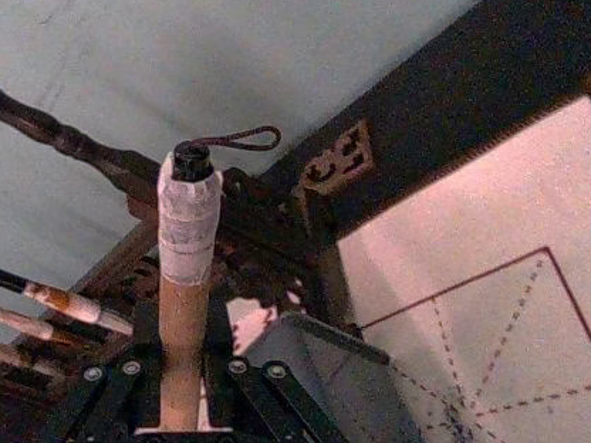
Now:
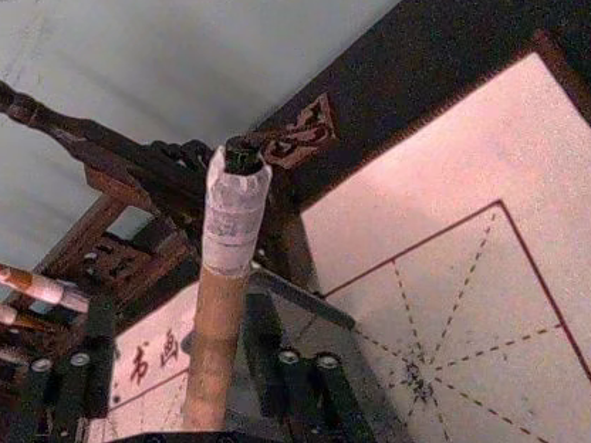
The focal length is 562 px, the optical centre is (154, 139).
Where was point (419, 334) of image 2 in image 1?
[460, 377]
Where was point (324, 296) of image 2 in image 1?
[360, 328]
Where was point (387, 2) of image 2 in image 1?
[429, 29]
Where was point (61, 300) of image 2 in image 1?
[98, 319]
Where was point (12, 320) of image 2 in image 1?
[48, 335]
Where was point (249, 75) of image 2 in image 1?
[286, 98]
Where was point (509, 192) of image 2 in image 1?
[556, 239]
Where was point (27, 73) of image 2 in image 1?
[66, 93]
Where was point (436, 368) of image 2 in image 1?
[477, 414]
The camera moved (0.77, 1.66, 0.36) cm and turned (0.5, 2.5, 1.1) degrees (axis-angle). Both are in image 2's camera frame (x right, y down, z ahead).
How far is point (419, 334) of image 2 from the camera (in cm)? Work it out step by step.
Same point in image 1: (460, 377)
Lens distortion: small
Corrected for the turn = (460, 377) rotated by (-0.5, -2.5, -1.1) degrees = (434, 372)
Disparity in y = 372 − 334 = 38 px
Pixels from centre = 372 − 139 = 233 px
Depth = (focal length × move down − pixels from centre × move ahead) / disparity = (562 × 1.66 − 233 × 0.36) / 38 = (932.92 − 83.88) / 38 = 849.04 / 38 = 22.3 cm
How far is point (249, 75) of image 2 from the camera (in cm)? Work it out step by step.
Same point in image 1: (286, 98)
Lens distortion: small
Corrected for the turn = (286, 98) rotated by (-0.5, -2.5, -1.1) degrees = (260, 101)
Disparity in y = 101 − 75 = 26 px
Pixels from centre = 101 − 139 = -38 px
Depth = (focal length × move down − pixels from centre × move ahead) / disparity = (562 × 1.66 − (-38) × 0.36) / 26 = (932.92 − (-13.68)) / 26 = 946.6 / 26 = 36.4 cm
